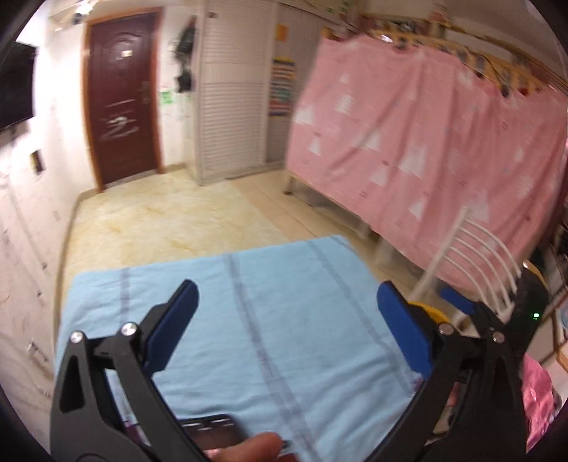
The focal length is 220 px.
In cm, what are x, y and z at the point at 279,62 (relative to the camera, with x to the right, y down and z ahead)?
(-8.9, -172.1, 186.3)

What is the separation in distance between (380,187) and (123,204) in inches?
89.50

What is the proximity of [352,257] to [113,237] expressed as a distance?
1805 millimetres

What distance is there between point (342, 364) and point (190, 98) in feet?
7.125

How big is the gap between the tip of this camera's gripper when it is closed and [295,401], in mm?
189

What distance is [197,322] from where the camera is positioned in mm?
273

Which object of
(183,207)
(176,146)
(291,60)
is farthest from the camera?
(176,146)

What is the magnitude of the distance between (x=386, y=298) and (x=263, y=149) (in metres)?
2.455

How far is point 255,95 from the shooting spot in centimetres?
191.4

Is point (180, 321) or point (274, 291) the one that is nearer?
point (180, 321)

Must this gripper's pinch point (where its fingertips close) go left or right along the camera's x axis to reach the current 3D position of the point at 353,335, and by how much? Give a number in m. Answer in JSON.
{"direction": "right", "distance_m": 0.098}

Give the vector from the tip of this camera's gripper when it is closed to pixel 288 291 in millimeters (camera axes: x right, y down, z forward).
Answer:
(2, 73, 213)

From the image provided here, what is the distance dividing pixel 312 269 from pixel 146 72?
8.435 ft

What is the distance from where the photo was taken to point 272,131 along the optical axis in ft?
7.700

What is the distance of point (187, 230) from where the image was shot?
5.142 feet

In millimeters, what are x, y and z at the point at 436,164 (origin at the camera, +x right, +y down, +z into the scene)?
(878, -355, 1040)

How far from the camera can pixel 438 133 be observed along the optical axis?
99.3 centimetres

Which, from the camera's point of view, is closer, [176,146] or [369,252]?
[369,252]

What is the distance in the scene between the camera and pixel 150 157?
2.137 m

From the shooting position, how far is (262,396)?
0.660ft

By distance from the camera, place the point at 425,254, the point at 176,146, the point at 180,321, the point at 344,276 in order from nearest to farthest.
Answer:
the point at 180,321, the point at 344,276, the point at 425,254, the point at 176,146

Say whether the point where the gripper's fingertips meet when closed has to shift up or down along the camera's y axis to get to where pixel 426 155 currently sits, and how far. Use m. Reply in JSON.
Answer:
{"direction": "up", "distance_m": 0.452}

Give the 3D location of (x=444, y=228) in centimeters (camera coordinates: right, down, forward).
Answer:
(94.0, 2.4, 106.3)

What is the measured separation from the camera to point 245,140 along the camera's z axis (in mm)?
2174

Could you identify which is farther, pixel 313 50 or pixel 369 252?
pixel 313 50

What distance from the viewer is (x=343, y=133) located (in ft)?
4.828

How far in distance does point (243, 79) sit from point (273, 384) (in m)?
2.239
